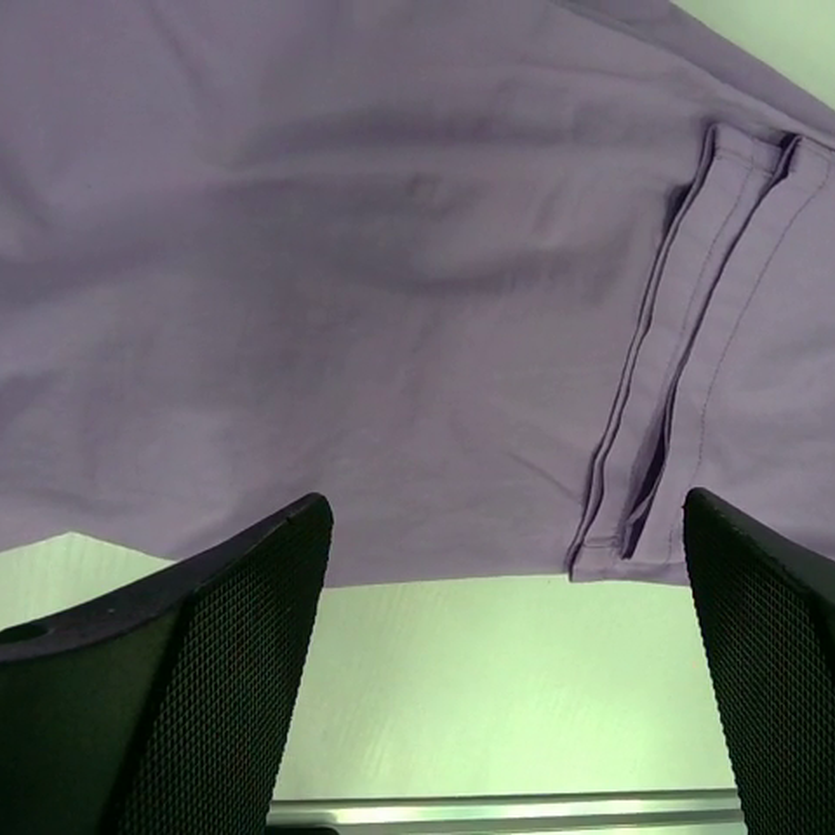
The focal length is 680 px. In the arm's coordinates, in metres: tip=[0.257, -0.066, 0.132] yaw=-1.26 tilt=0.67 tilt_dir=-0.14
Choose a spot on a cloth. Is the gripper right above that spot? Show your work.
Cloth: at (487, 273)
Spot straight below the gripper: (418, 407)
Offset right in the picture ~ 0.028 m
Offset up in the picture ~ 0.042 m
Picture right, in the arm's axes = (cos(yaw), sin(yaw)) = (cos(-1.26), sin(-1.26)) = (0.306, -0.952)
Picture up, in the arm's axes = (-sin(yaw), cos(yaw)) = (0.952, 0.306)
Move = offset right * picture right + offset up * picture up = 0.028 * (0.306, -0.952) + 0.042 * (0.952, 0.306) = (0.049, -0.014) m
Goal = tip + move = (0.257, -0.066) + (0.049, -0.014) = (0.306, -0.080) m
Distance to move = sqrt(0.049**2 + (-0.014)**2) = 0.051 m
Lined up (within 0.02 m)? 0.051 >= 0.02, so no
